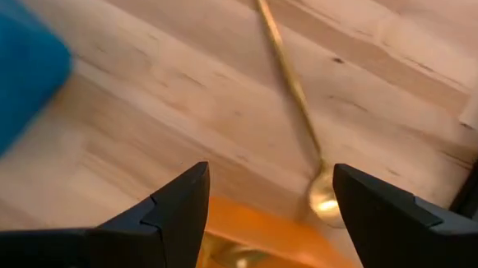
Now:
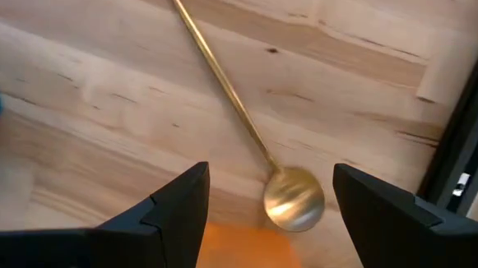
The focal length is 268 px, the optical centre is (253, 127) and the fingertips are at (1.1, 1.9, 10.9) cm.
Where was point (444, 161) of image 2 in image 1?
[477, 183]
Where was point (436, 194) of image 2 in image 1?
[469, 212]
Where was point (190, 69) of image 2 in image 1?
[259, 63]
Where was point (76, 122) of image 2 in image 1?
[141, 94]
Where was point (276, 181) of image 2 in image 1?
[322, 179]
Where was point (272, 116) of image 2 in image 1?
[330, 119]
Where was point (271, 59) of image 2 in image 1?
[336, 68]
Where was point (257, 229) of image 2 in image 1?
[297, 223]
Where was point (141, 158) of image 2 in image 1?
[196, 138]
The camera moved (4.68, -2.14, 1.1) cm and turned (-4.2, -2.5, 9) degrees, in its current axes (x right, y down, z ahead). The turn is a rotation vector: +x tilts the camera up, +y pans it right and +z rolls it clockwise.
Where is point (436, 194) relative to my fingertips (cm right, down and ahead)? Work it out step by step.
Match in image 1: (469, 212)
Lens distortion: small
Without the rotation = (469, 212) rotated by (4.2, 2.5, -9) degrees = (495, 158)
Parallax in x = 495 − 436 = 59 px
Pixels from centre = 495 − 253 = 242 px
Depth = (focal length × move right − pixels from centre × move ahead) / parallax = (268 × 4.68 − 242 × 1.1) / 59 = (1254.24 − 266.2) / 59 = 988.04 / 59 = 16.7 cm
Right of the camera ≈ 11.6 cm
Down from the camera ≈ 4.3 cm
From the fingertips = (right, down, depth) − fingertips = (11.6, 4.3, 16.7) − (1.1, 1.9, 10.9) = (10.5, 2.4, 5.8) cm
Between the fingers? no
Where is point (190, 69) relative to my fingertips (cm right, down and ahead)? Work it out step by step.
Match in image 1: (259, 63)
Lens distortion: small
Without the rotation = (259, 63) rotated by (4.2, 2.5, -9) degrees = (259, 41)
Parallax in x = 259 − 190 = 69 px
Pixels from centre = 259 − 253 = 6 px
Depth = (focal length × move right − pixels from centre × move ahead) / parallax = (268 × 4.68 − 6 × 1.1) / 69 = (1254.24 − 6.6) / 69 = 1247.64 / 69 = 18.1 cm
Right of the camera = (x − centre x) × depth / focal length = (190 − 253) × 18.1 / 268 = -4.3 cm
Down from the camera = (y − centre y) × depth / focal length = (69 − 127) × 18.1 / 268 = -3.9 cm
From the fingertips = (right, down, depth) − fingertips = (-4.3, -3.9, 18.1) − (1.1, 1.9, 10.9) = (-5.4, -5.8, 7.2) cm
Between the fingers? no
